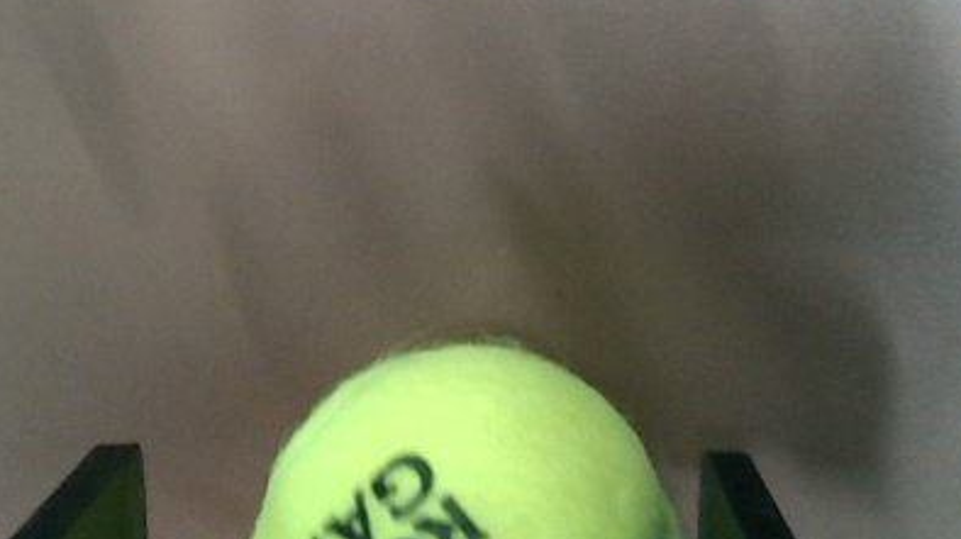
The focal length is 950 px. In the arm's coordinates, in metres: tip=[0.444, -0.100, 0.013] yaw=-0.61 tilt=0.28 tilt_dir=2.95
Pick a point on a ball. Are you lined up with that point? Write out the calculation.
Ball: pixel (469, 530)
Where the gripper would land: (431, 474)
Error right in the picture ≈ 0.018 m
Error up in the picture ≈ 0.018 m (measured parallel to the ground, though from here the point appears below the landing spot)
Picture right, in the arm's axes = (cos(yaw), sin(yaw)) = (cos(-0.61), sin(-0.61)) = (0.820, -0.573)
Picture up, in the arm's axes = (-sin(yaw), cos(yaw)) = (0.573, 0.820)
Move = error right * picture right + error up * picture up = 0.018 * (0.820, -0.573) + 0.018 * (0.573, 0.820) = (0.025, 0.004) m
Goal = tip + move = (0.444, -0.100) + (0.025, 0.004) = (0.469, -0.096) m
Distance to move = sqrt(0.025^2 + 0.004^2) = 0.025 m
Lined up (within 0.02 m)? 0.025 >= 0.02, so no
